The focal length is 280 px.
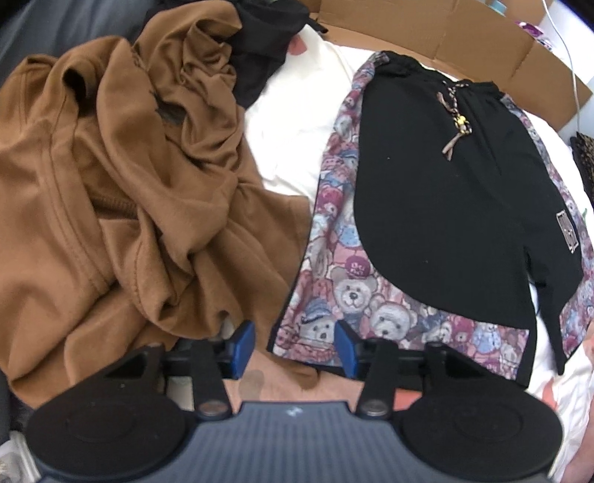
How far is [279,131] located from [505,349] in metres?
0.38

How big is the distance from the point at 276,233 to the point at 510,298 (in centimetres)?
29.0

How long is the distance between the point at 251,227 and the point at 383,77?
35.0 cm

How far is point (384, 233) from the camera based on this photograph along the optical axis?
0.27 m

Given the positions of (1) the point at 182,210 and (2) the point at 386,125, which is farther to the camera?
(2) the point at 386,125

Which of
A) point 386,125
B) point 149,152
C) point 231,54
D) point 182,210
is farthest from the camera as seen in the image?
point 386,125

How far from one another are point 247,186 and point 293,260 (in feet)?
0.27

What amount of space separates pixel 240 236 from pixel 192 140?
13.4 cm

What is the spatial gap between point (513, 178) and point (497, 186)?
6.4 centimetres

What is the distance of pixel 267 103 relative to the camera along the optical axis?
314 millimetres

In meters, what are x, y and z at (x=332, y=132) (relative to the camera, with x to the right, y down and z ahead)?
(0.047, -0.160, 0.312)

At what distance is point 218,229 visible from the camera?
154mm

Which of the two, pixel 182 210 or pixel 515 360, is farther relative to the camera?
pixel 515 360

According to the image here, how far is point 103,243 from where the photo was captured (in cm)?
13.3

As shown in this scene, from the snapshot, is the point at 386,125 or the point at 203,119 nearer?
the point at 203,119

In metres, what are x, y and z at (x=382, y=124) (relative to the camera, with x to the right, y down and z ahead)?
(0.119, -0.186, 0.325)

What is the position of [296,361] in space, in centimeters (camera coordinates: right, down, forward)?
(0.2, 8.2, 21.6)

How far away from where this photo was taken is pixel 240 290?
0.19 m

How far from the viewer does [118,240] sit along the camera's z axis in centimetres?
13.8

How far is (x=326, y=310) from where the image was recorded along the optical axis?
0.24 metres

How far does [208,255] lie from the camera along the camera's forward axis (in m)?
0.16

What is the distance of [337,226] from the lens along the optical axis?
0.862 ft

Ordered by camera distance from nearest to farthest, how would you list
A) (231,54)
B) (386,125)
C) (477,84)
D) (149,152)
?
1. (149,152)
2. (231,54)
3. (386,125)
4. (477,84)
